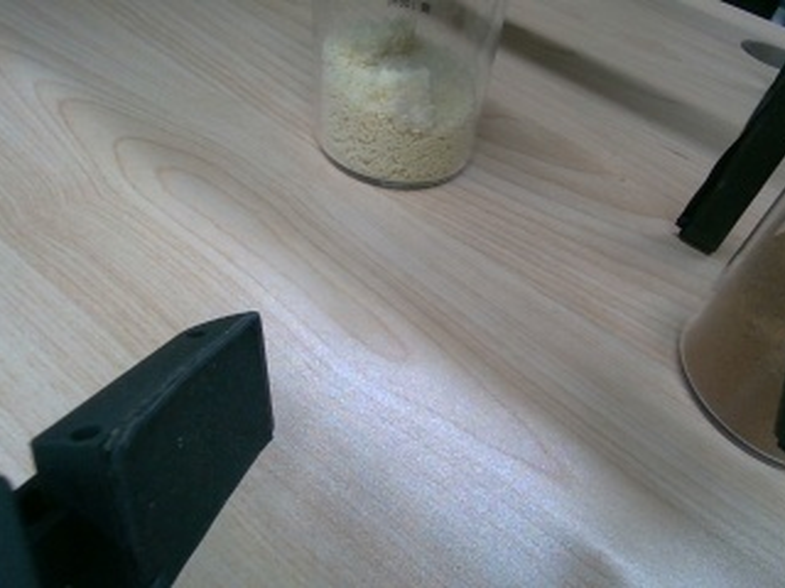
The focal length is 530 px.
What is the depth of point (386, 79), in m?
0.160
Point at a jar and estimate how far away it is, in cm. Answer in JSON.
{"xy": [405, 47], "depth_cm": 15.3}
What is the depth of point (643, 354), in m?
0.156
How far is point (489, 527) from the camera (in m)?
0.114
